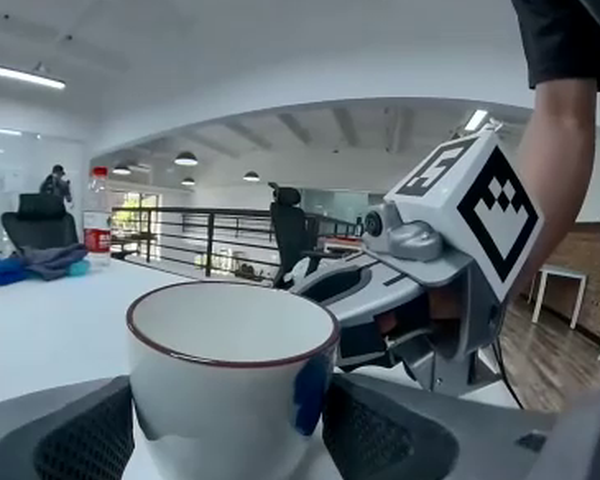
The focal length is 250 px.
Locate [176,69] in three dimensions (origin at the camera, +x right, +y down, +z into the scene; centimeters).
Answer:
(-172.9, -268.7, 310.0)

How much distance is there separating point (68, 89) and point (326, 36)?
4939 millimetres

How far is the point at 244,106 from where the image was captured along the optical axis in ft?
9.19

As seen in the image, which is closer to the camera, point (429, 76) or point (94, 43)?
point (429, 76)

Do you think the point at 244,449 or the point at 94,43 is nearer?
the point at 244,449

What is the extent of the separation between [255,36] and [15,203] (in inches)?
190.27

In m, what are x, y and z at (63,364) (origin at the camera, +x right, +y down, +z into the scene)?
(-0.207, 0.114, 0.142)

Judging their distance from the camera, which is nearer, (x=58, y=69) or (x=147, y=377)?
(x=147, y=377)

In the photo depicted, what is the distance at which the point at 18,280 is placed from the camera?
0.25m

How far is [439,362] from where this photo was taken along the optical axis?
14.6cm

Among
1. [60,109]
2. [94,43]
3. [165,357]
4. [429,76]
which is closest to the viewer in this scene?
[165,357]

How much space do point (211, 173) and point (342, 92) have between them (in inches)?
171.62

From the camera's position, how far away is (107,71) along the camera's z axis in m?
3.24

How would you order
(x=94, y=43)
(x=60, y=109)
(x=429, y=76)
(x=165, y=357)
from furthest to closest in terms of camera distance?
(x=60, y=109), (x=94, y=43), (x=429, y=76), (x=165, y=357)

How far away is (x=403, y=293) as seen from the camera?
0.432 feet

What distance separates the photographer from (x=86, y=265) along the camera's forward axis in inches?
14.92

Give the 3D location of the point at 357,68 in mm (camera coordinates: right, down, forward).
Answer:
(668, -1762, 2376)

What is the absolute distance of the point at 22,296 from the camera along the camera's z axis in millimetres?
216

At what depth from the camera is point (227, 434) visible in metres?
0.05

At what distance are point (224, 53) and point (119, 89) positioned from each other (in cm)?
257.1

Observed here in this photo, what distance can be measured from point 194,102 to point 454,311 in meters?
3.82

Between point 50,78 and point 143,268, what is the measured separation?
4359mm

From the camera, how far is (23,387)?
0.318ft
